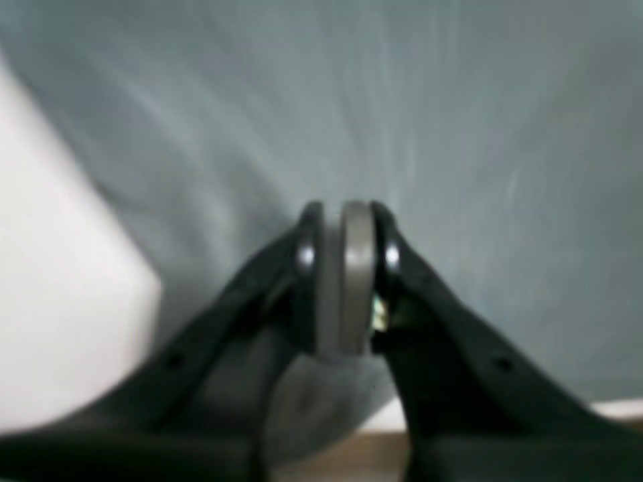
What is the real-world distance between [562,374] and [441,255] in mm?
101

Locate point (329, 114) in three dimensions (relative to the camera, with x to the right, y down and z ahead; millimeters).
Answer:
(3, -47, 137)

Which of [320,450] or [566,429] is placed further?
[320,450]

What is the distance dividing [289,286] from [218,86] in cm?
8.0

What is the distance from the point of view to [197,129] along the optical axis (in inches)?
5.21

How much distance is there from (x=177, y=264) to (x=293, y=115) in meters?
0.07

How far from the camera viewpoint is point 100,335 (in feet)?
0.51

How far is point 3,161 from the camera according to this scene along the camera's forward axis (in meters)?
0.12

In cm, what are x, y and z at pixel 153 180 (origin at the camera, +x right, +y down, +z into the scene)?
(-6.0, -2.2, 13.5)

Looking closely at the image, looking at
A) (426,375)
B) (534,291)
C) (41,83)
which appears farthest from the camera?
(534,291)

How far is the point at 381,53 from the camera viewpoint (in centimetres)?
13.0

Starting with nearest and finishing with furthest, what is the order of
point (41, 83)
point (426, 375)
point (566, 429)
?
point (566, 429) → point (426, 375) → point (41, 83)

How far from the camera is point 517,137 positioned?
0.484ft

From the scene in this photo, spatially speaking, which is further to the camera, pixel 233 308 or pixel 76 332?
pixel 76 332

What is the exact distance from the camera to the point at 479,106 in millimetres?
141

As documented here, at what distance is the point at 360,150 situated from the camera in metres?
0.14

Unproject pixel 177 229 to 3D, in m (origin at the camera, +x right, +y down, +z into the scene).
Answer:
(-0.056, -0.005, 0.145)

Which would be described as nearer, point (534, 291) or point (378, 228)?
point (378, 228)

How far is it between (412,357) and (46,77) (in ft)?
0.44

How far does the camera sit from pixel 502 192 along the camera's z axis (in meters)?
0.15

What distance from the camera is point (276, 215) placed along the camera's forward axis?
0.15 meters

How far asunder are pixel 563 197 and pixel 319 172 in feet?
0.36

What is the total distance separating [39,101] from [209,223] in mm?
65
